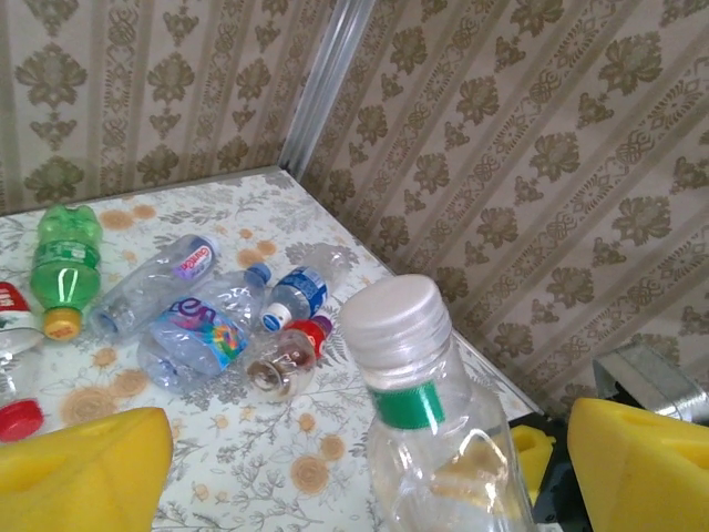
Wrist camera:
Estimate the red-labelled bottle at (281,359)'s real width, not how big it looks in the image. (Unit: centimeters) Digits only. 9.0
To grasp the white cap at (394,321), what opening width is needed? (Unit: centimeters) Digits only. 3.7
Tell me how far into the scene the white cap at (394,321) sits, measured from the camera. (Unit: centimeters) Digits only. 14.5
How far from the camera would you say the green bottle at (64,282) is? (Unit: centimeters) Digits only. 42.1
